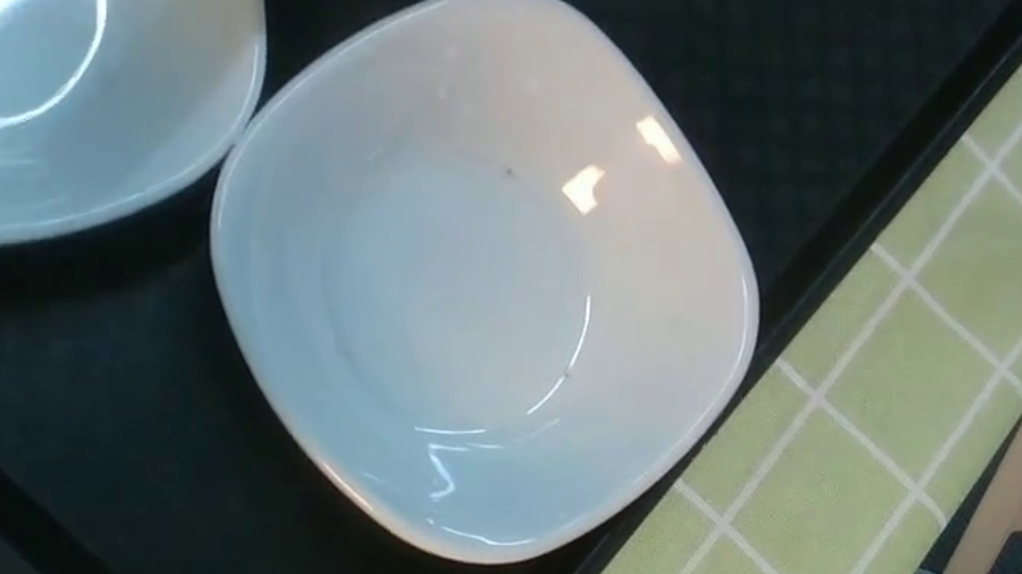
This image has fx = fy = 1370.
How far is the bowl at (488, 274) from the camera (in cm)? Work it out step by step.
Actual size ≈ 12.8 cm
Edges: (325, 57), (638, 496)
Size in the image = √((638 - 325)² + (496 - 57)²) = 539 px
Depth = focal length × actual size / size in the image = 1370 × 12.8 / 539 = 32.5 cm
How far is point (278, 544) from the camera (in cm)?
32.9
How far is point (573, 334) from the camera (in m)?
0.348
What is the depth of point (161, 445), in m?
0.325
